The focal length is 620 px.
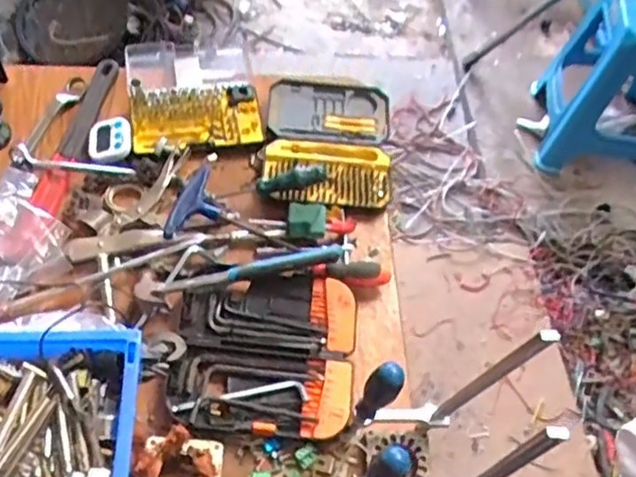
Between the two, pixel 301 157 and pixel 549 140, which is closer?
pixel 301 157

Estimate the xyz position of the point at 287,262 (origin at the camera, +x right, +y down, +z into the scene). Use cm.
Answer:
(-3.9, 3.0, 79.1)

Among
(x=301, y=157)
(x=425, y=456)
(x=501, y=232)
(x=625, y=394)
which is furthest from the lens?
(x=501, y=232)

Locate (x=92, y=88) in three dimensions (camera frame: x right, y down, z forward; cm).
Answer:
(-35.2, -23.4, 95.8)

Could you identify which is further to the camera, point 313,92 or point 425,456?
point 313,92

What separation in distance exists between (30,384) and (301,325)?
314mm

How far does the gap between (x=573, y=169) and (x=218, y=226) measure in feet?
5.009

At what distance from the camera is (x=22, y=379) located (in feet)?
2.065

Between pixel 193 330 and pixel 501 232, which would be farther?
pixel 501 232

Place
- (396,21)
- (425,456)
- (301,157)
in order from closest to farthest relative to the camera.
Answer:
(425,456) < (301,157) < (396,21)

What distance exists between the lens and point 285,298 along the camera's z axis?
0.790m

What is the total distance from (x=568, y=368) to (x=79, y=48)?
5.803 ft

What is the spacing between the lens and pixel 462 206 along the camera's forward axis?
1.927 m

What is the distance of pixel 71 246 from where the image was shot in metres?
0.792

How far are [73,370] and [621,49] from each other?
1.993m

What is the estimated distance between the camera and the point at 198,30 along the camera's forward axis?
2.234 metres

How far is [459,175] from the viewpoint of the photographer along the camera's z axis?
6.622 feet

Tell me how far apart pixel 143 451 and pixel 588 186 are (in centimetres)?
181.0

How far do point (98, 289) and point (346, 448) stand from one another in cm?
36.8

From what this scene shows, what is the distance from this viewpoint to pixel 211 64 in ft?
3.322

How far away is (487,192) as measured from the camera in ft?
6.467

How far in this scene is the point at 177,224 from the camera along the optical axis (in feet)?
2.621

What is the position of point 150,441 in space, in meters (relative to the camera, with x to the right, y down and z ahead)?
(-0.182, 0.221, 0.667)
